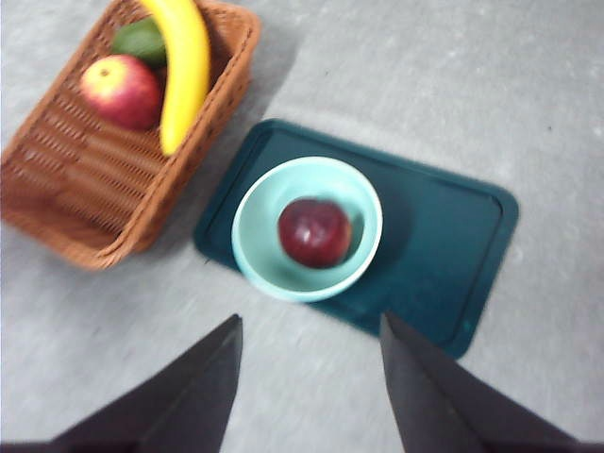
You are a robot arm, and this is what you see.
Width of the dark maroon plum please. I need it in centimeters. 5.8 centimetres.
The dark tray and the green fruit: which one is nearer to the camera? The dark tray.
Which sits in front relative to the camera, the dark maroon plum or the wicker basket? The dark maroon plum.
